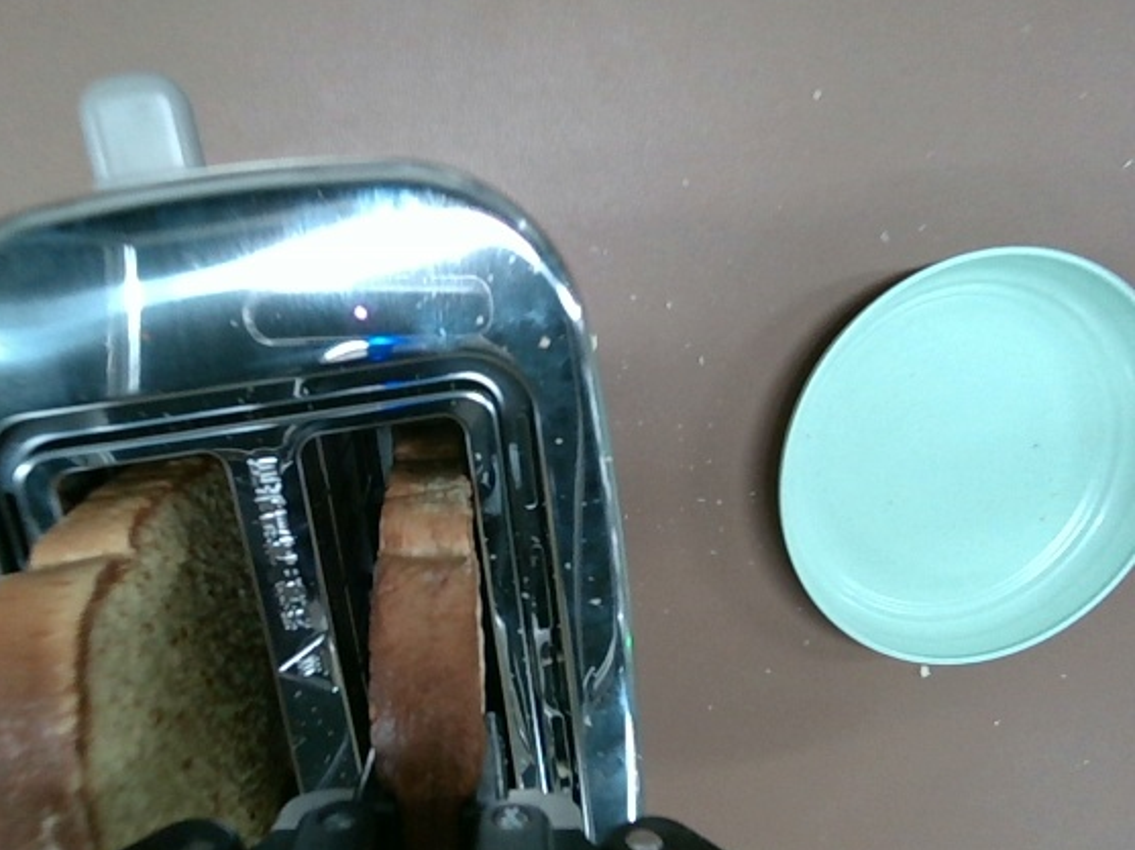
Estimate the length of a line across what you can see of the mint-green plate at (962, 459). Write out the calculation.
True size ~ 19.9 cm
Opposite edges: (955, 257), (955, 663)
Apparent size = 663 - 257 = 406 px
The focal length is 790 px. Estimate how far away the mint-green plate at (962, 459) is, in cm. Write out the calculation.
Depth = focal length * true size / apparent size = 790 * 19.9 / 406 = 38.7 cm
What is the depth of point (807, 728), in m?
0.415
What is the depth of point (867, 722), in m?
0.418
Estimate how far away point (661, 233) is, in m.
0.347
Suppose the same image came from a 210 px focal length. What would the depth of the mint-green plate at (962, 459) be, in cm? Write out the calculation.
Depth = focal length * true size / apparent size = 210 * 19.9 / 406 = 10.3 cm
